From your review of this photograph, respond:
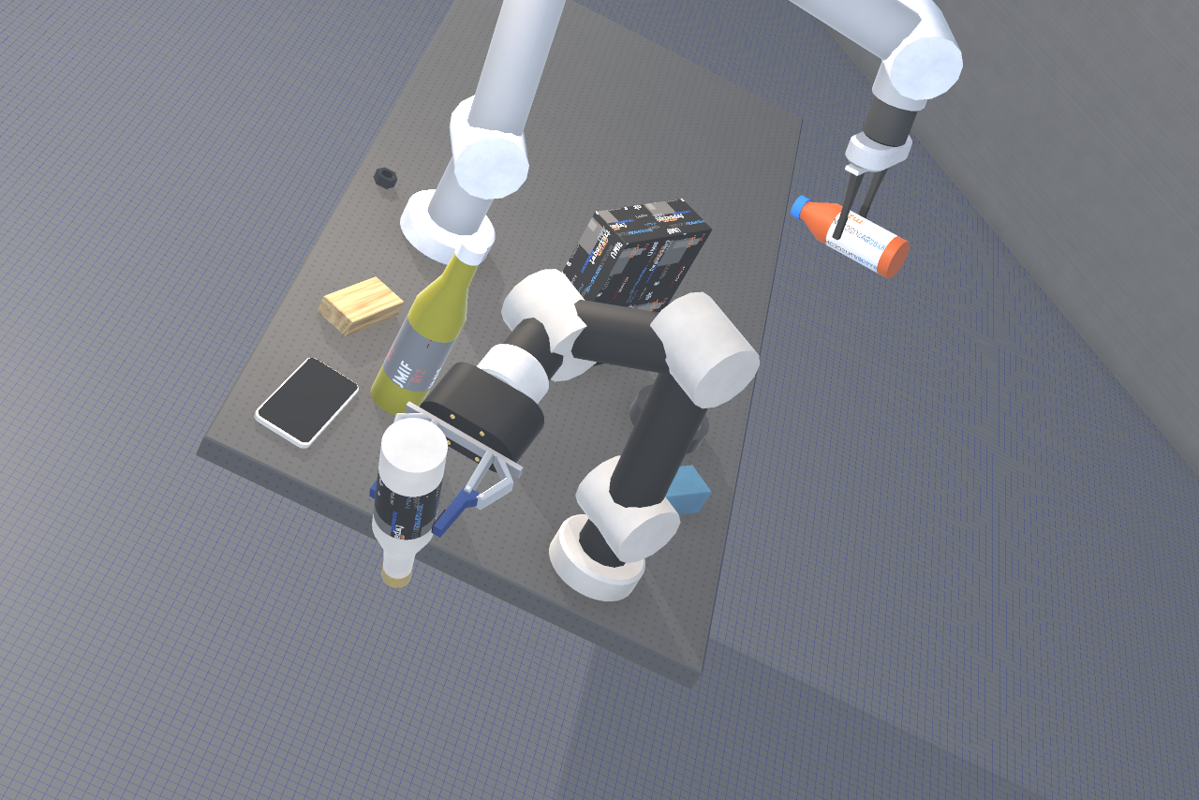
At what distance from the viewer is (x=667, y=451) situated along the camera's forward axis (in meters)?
2.05

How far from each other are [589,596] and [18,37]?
220.4 centimetres

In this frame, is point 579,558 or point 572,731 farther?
point 572,731

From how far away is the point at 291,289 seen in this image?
2.34 metres

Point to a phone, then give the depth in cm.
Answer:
[306, 403], 219.1 cm

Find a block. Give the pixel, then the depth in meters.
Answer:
[360, 306], 2.335 meters

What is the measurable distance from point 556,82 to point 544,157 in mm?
227

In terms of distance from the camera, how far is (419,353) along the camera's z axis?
86.69 inches

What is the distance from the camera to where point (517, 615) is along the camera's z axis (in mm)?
3244

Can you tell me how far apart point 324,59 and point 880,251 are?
6.601 ft

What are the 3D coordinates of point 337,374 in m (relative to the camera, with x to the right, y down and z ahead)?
(-0.294, -0.029, 2.252)

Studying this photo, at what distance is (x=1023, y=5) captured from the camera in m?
5.02

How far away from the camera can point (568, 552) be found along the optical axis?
84.91 inches

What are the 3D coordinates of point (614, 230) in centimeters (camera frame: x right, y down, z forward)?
(1.7, -19.7, 233.5)

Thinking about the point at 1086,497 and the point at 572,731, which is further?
the point at 1086,497

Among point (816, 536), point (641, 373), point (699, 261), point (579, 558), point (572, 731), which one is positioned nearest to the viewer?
point (579, 558)

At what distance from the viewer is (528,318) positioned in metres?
2.04

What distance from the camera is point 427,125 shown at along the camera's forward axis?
2756 millimetres

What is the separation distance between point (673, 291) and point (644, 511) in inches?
18.29
